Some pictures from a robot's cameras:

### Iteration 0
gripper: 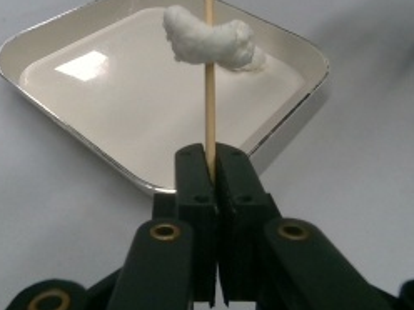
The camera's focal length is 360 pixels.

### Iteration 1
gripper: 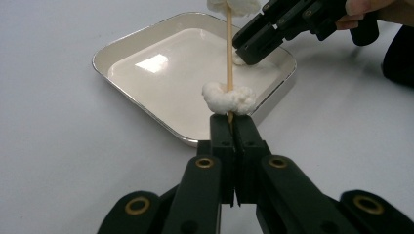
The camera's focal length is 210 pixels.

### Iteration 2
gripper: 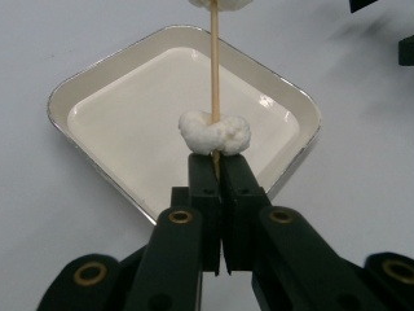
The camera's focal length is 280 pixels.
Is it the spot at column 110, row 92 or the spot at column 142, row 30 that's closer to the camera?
The spot at column 110, row 92.
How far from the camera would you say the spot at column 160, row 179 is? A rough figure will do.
18 cm.
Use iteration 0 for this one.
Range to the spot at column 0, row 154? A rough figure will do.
16 cm.
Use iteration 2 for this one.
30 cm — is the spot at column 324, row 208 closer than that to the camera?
Yes.
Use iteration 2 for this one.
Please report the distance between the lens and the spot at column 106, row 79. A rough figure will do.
21 cm.
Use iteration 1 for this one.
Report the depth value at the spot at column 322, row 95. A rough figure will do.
20 cm.
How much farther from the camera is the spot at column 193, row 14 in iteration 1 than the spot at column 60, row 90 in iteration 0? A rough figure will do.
6 cm.
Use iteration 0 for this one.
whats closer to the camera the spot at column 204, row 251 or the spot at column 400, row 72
The spot at column 204, row 251.
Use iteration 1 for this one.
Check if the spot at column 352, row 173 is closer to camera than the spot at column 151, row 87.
Yes.
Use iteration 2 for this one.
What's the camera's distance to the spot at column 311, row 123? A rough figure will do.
21 cm.
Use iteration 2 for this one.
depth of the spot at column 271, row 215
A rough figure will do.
7 cm.
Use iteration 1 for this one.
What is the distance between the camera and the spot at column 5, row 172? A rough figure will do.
14 cm.
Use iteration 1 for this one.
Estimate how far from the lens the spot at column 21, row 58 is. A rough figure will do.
21 cm.
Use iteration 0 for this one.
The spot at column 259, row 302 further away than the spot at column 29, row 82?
No.
